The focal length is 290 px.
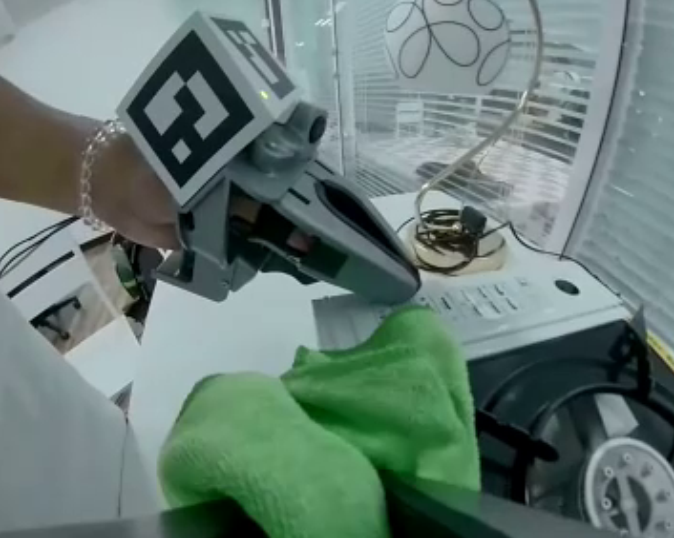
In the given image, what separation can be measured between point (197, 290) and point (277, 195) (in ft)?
0.336

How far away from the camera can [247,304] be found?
13.81 inches

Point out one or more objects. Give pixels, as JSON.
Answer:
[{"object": "cloth", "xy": [358, 456]}, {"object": "burner", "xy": [634, 485]}]

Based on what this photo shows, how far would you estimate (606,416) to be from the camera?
0.105 metres

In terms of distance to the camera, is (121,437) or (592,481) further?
(121,437)

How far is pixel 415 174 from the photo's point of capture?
863 millimetres

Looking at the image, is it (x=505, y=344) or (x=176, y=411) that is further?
(x=176, y=411)

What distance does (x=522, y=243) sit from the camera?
0.439 metres

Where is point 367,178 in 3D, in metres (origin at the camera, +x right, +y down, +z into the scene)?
(0.128, -0.395, 1.252)

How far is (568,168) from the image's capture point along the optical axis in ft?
1.206

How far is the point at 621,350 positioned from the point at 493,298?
0.102 metres

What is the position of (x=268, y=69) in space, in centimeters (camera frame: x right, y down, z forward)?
(-3.5, -10.1, 13.5)

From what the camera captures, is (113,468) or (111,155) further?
(113,468)

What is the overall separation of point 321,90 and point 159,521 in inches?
63.19

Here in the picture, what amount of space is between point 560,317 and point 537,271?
0.063 metres

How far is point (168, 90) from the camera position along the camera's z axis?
0.114 meters

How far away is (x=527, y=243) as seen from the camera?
44.2 cm

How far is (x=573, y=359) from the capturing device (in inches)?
5.55
